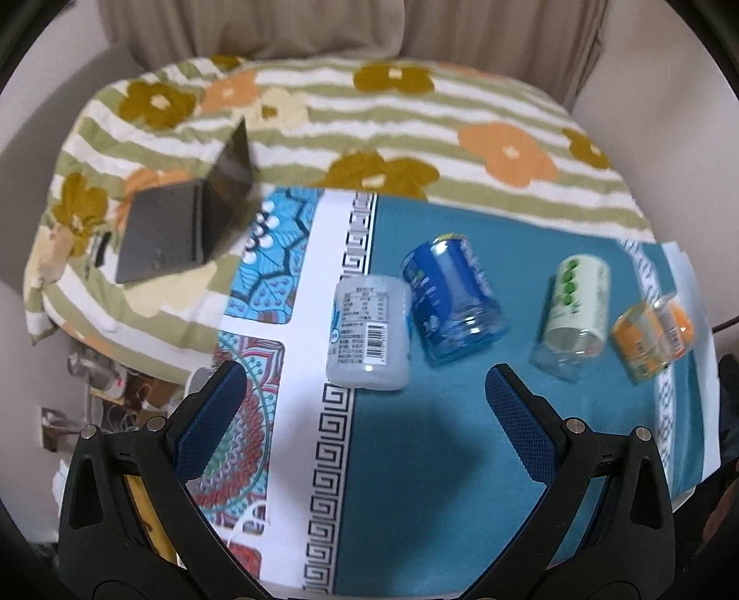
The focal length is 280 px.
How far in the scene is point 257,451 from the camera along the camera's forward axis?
0.637 feet

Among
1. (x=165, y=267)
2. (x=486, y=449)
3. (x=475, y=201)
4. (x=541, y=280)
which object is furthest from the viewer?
(x=475, y=201)

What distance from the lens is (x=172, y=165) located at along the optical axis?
60.9 cm

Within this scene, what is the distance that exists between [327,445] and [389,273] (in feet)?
0.537

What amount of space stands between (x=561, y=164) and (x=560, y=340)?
27.68 inches

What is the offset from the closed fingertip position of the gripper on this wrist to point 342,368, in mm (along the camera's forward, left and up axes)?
(48, 16, -20)

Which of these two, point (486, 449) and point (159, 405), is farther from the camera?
point (159, 405)

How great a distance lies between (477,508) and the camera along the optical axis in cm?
17.3

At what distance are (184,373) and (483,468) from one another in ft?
1.918

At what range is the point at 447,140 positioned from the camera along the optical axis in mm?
641

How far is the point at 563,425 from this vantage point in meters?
0.064

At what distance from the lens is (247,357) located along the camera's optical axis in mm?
229

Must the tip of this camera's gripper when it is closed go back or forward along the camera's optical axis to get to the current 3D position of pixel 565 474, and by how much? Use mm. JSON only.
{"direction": "back", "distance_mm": 84}

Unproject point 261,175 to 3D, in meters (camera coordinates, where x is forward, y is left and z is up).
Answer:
(0.586, 0.243, 0.245)

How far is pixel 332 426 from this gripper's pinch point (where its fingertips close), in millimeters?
116

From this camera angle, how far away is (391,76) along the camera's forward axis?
0.754 metres

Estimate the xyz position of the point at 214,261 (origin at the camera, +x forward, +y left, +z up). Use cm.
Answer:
(49.2, 29.5, 4.1)

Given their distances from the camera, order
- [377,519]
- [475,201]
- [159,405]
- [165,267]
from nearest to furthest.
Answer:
[377,519] < [165,267] < [475,201] < [159,405]

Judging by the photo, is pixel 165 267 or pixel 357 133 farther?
pixel 357 133

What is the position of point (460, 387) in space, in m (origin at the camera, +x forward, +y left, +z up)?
(0.223, -0.080, -0.090)

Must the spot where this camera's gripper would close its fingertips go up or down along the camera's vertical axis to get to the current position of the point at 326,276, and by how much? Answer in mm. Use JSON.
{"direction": "up", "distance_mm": 41}

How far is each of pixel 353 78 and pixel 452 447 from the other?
978mm

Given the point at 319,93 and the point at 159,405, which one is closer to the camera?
the point at 159,405

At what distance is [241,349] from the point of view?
0.231m

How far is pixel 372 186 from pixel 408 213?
283mm

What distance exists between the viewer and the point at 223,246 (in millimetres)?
508

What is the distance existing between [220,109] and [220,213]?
481 mm
